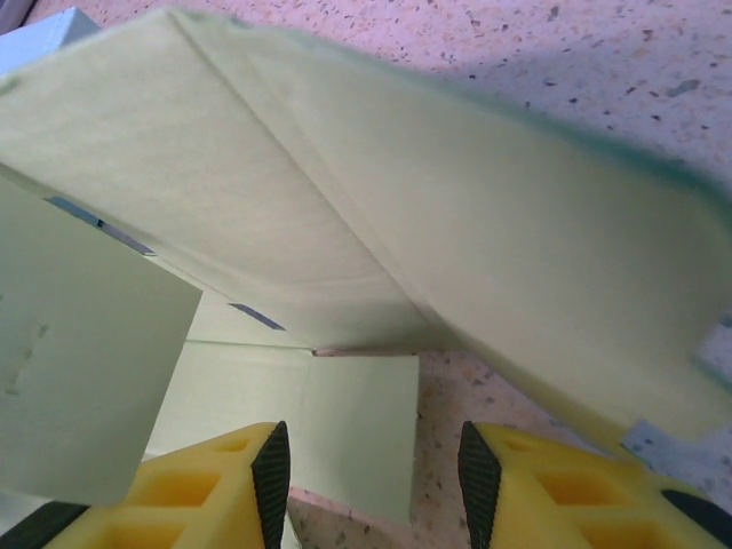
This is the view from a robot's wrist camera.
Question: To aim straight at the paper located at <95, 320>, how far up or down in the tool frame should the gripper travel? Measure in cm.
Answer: 3.9 centimeters up.

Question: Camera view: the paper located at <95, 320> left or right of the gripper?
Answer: Left.

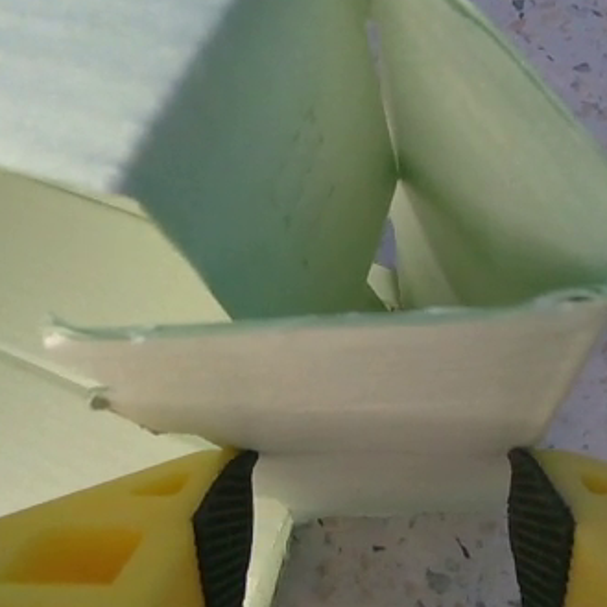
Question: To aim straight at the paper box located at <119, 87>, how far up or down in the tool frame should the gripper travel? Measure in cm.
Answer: 5.7 centimeters up.

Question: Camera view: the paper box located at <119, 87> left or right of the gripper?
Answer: Left.

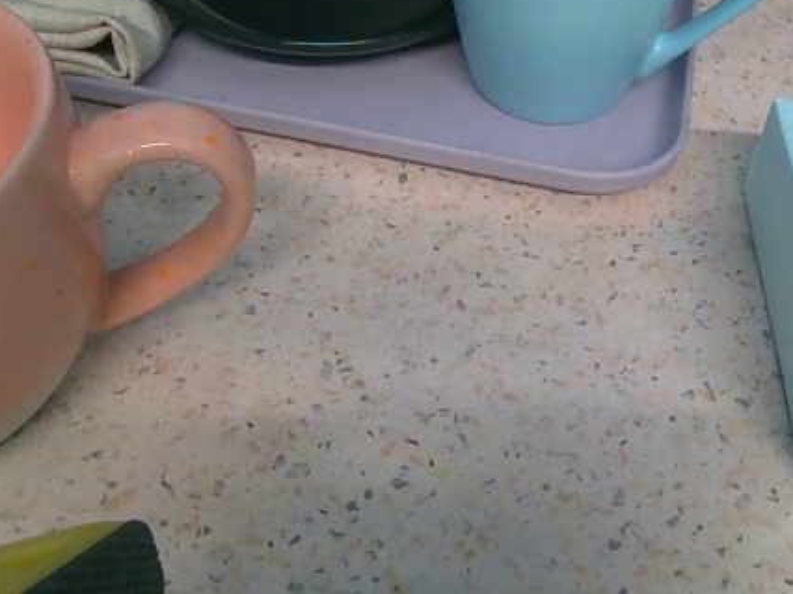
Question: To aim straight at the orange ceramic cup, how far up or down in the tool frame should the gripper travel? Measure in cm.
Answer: 1.5 centimeters up.

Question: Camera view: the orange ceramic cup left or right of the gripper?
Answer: Left.

